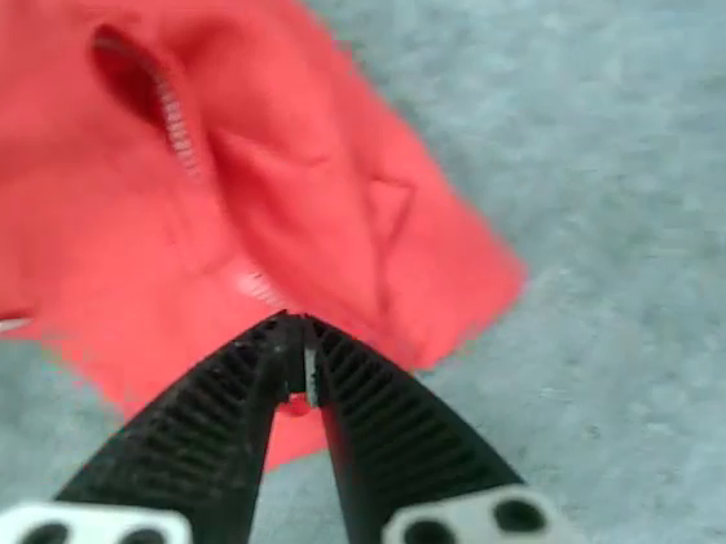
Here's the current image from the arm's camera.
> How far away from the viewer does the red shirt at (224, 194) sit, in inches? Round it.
Around 7in
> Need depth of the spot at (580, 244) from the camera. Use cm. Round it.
Around 22cm
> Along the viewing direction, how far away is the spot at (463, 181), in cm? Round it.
Around 21cm
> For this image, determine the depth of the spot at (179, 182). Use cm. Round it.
Around 18cm
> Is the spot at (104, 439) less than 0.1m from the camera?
No
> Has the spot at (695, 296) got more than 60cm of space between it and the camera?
No
